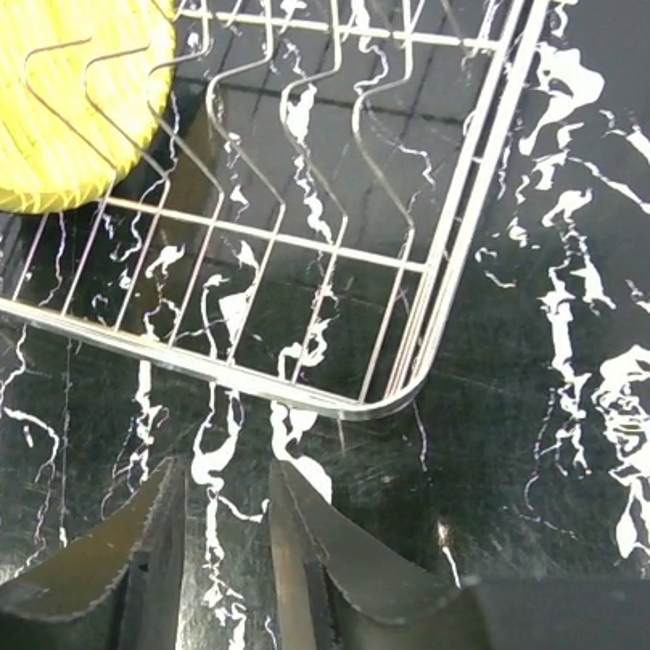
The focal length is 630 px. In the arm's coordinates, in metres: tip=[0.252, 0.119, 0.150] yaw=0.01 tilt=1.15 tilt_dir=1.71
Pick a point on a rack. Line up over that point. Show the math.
Rack: at (296, 216)
Where the gripper would land: (319, 514)
Offset right in the image: about -0.004 m
Offset up in the image: about 0.145 m
Image right, in the arm's axes = (cos(yaw), sin(yaw)) = (cos(0.01), sin(0.01)) = (1.000, 0.010)
Image up, in the arm's axes = (-sin(yaw), cos(yaw)) = (-0.010, 1.000)
Move = offset right * image right + offset up * image up = -0.004 * (1.000, 0.010) + 0.145 * (-0.010, 1.000) = (-0.005, 0.145) m
Target = tip + move = (0.252, 0.119) + (-0.005, 0.145) = (0.247, 0.264) m
Length of the move = sqrt((-0.005)^2 + 0.145^2) = 0.145 m
Lined up before moving (within 0.02 m)? 0.145 >= 0.02, so no
